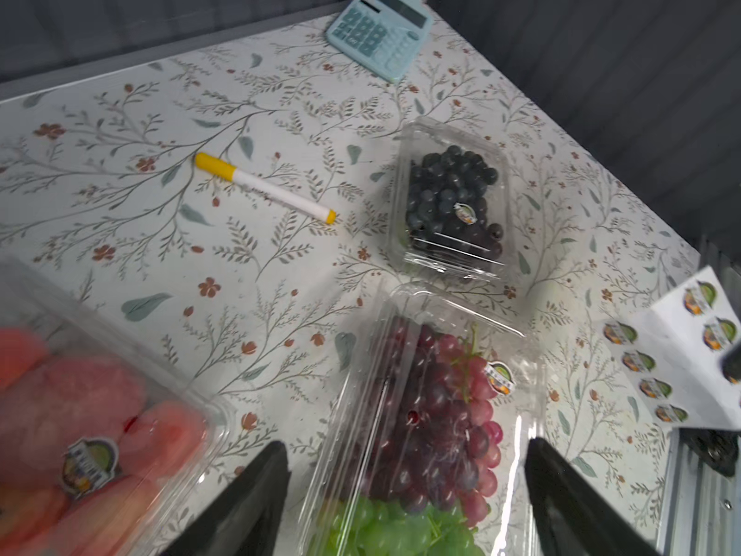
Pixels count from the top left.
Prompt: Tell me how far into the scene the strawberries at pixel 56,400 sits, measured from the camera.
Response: roughly 16.5 cm

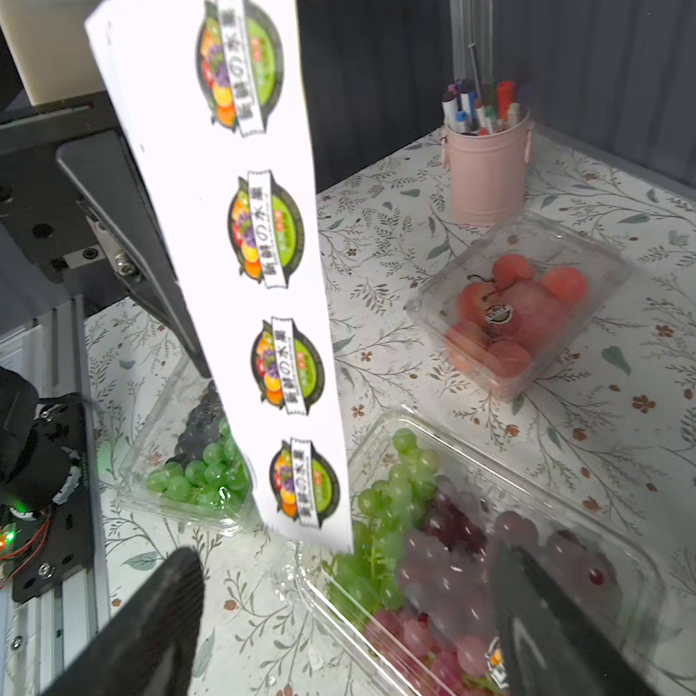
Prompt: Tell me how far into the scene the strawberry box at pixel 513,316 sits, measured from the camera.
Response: roughly 39.5 cm

